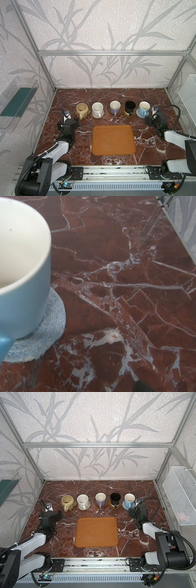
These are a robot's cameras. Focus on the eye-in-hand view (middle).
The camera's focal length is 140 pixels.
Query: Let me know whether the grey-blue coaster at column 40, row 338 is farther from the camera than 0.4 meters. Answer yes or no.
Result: No.
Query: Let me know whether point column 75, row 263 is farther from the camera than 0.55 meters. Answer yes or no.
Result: No.
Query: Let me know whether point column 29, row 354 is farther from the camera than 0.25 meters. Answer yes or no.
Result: No.
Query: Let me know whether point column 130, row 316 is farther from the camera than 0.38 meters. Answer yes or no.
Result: No.
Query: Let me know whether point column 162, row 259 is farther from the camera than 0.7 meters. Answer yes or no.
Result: No.
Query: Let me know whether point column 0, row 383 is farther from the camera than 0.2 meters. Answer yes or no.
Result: No.
